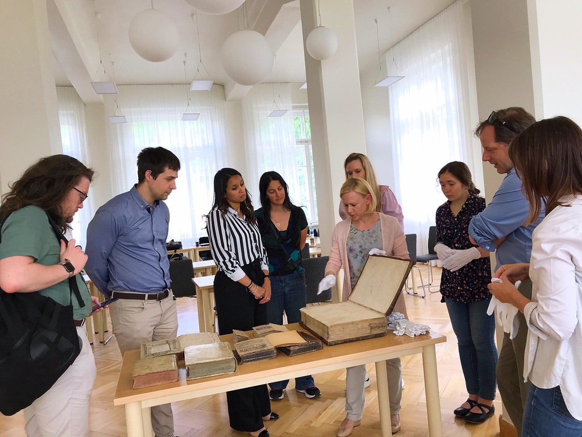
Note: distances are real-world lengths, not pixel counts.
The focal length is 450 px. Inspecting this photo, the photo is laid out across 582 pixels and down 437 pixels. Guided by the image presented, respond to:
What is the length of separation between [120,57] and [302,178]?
16.3 feet

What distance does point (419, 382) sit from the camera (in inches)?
128

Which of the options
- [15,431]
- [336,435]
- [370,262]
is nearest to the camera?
[370,262]

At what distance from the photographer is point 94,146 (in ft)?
32.3

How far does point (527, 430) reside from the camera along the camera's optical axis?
4.33ft

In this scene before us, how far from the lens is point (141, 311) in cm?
230

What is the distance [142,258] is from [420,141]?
728cm

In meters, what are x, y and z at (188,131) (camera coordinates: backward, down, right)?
(-10.43, -2.01, -2.36)

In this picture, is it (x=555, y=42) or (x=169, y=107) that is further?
(x=169, y=107)

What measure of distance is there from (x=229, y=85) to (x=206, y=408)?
819 centimetres

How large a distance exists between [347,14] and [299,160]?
22.5 feet

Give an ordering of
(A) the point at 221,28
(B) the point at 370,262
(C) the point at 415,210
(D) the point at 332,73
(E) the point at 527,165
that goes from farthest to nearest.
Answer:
(C) the point at 415,210
(A) the point at 221,28
(D) the point at 332,73
(B) the point at 370,262
(E) the point at 527,165

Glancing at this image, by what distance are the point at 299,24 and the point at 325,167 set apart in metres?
3.05

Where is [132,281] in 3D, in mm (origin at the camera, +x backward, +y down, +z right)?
(-2303, 320, -808)

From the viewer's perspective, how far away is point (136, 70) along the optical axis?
912 centimetres

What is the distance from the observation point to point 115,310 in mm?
2303

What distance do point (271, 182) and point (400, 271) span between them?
4.85 ft

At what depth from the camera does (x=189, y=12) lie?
6.61m

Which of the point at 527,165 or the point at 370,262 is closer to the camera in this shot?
the point at 527,165

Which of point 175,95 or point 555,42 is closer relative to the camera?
point 555,42

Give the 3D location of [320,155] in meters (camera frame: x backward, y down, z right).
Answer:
(-4.90, -0.69, 0.32)

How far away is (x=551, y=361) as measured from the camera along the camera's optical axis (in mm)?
1257

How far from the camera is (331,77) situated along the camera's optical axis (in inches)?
181
